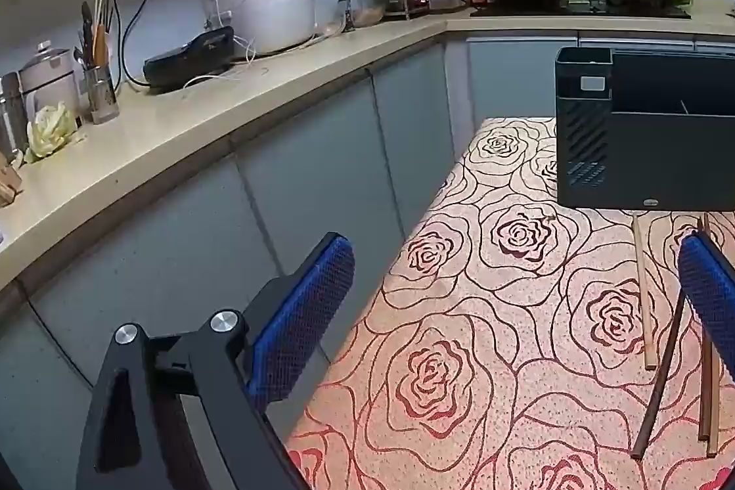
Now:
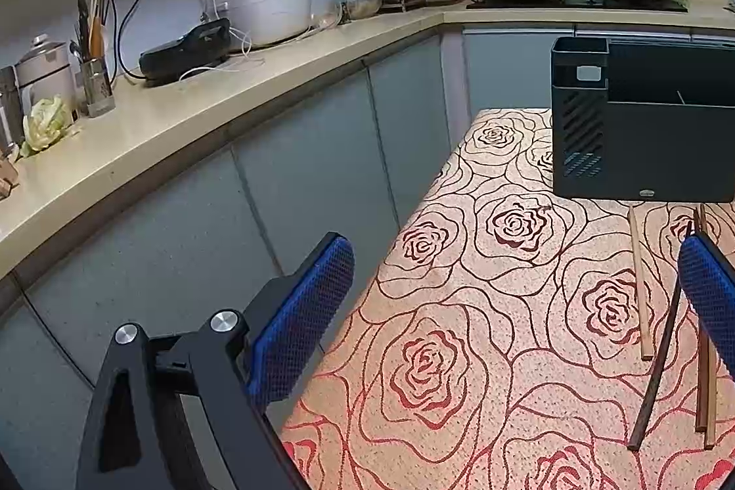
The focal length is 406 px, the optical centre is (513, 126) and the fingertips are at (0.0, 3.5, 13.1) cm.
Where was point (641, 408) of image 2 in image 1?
[645, 417]
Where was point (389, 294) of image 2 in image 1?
[395, 304]
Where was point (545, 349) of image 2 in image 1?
[549, 359]
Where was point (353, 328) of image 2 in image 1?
[358, 339]
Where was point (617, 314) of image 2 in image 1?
[621, 324]
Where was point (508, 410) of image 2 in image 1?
[513, 419]
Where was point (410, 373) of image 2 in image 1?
[415, 383]
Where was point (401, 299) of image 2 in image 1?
[406, 309]
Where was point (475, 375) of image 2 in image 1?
[480, 385]
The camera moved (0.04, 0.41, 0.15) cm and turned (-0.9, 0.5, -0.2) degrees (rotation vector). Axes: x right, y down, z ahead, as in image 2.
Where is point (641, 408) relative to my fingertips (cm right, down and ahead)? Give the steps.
Match in image 1: (645, 417)
Lens distortion: too large to triangulate
Estimated depth ≈ 19.8 cm
Right of the camera ≈ 8.0 cm
Down from the camera ≈ 17.5 cm
Offset = (right, down, depth) - fingertips = (8.0, 17.5, 19.8) - (0.0, 3.5, 13.1) = (8.0, 14.0, 6.7) cm
Between the fingers? no
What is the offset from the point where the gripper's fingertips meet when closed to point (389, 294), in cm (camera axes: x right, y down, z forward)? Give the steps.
Match in image 1: (395, 304)
Lens distortion: too large to triangulate
Estimated depth ≈ 30.7 cm
Right of the camera ≈ -10.3 cm
Down from the camera ≈ 14.1 cm
Offset = (right, down, depth) - fingertips = (-10.3, 14.1, 30.7) - (0.0, 3.5, 13.1) = (-10.3, 10.6, 17.6) cm
Between the fingers? no
